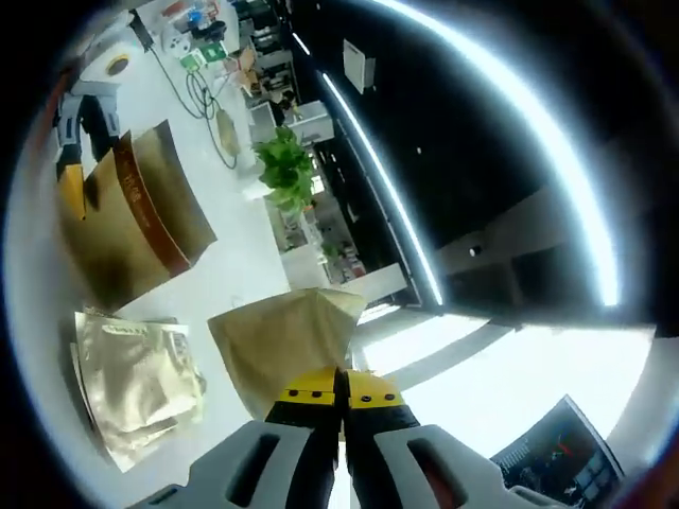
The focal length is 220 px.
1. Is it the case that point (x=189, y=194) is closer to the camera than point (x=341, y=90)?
Yes
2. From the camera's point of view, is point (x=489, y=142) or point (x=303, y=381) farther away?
Point (x=489, y=142)
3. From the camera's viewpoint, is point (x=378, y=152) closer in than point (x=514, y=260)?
No
